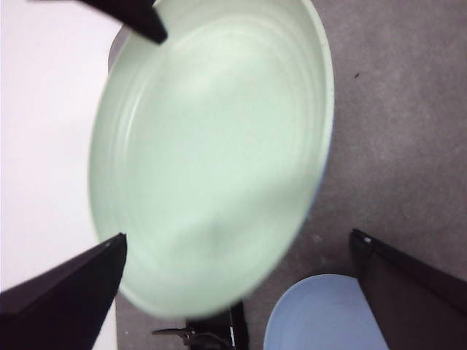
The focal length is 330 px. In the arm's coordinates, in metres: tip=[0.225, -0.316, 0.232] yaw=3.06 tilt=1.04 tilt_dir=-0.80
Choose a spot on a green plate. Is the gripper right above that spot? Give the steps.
Green plate: at (211, 138)
Going straight down, the gripper lands at: (454, 250)
Error right in the image ≈ -0.087 m
Error up in the image ≈ 0.081 m
Image right, in the arm's axes = (cos(yaw), sin(yaw)) = (cos(3.06), sin(3.06)) = (-0.997, 0.082)
Image up, in the arm's axes = (-sin(yaw), cos(yaw)) = (-0.082, -0.997)
Move = error right · image right + error up · image up = -0.087 · (-0.997, 0.082) + 0.081 · (-0.082, -0.997) = (0.080, -0.088) m
New position = tip + move = (0.225, -0.316) + (0.080, -0.088) = (0.305, -0.404) m
Distance to move = √(0.080² + (-0.088)²) = 0.119 m
Lined up (within 0.02 m)? 0.119 ≥ 0.02, so no
